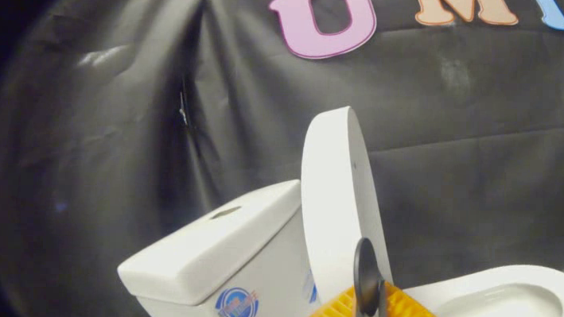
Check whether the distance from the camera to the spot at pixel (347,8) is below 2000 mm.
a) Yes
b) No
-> a
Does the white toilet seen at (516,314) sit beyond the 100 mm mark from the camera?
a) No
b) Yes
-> b
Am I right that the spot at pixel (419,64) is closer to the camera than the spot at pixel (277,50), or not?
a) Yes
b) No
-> a
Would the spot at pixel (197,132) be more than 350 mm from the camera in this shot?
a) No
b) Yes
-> b
